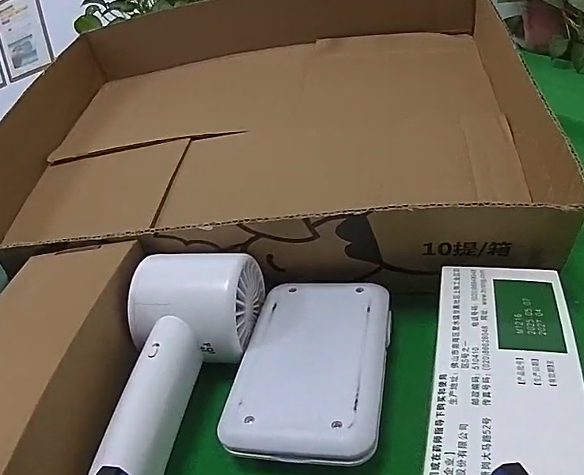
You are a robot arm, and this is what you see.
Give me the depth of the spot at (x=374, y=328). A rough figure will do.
around 9 inches
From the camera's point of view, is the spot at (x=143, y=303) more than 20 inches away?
nope
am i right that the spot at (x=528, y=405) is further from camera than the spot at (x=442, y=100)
nope
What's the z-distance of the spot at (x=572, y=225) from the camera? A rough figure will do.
around 8 inches
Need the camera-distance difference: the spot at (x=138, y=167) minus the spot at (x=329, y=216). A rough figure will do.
around 7 inches
